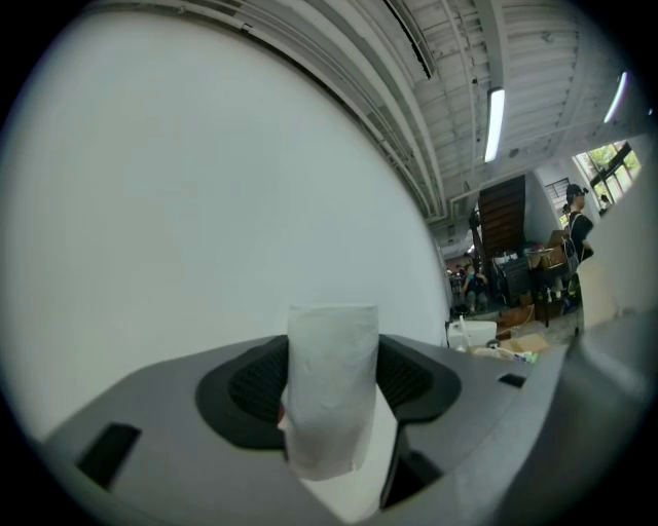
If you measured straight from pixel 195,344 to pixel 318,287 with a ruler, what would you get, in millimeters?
They're about 183 millimeters apart.
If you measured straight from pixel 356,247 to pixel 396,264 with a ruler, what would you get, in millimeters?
They're about 286 millimeters apart.
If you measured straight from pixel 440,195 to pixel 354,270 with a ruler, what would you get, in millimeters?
They're about 2776 millimeters apart.
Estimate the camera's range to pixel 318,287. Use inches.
Close to 9.9 inches.
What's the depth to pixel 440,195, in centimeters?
The camera is 215.4 centimeters from pixel 440,195.
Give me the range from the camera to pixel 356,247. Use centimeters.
Maybe 37.7 centimeters.
